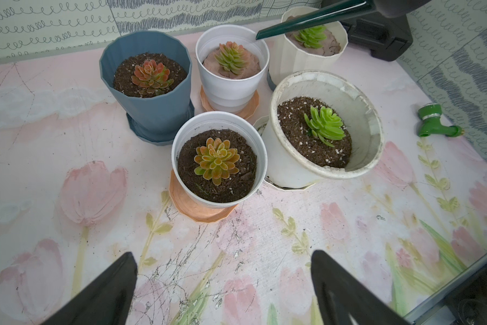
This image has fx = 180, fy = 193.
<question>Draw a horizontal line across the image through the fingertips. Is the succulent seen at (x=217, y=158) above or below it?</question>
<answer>The succulent seen at (x=217, y=158) appears above the fingertips in the image.</answer>
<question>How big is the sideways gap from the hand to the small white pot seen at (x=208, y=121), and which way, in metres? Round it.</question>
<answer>My estimate is 0.02m to the left.</answer>
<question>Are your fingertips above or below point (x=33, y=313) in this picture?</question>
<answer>The fingertips appear above point (x=33, y=313) in the picture.</answer>
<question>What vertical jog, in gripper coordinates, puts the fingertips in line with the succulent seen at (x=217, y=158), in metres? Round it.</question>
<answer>It's 0.02m down.</answer>
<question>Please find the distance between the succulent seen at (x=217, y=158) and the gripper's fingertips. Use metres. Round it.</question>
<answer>Close to 0.16m.</answer>
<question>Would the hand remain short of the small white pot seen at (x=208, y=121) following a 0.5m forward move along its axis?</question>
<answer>no</answer>
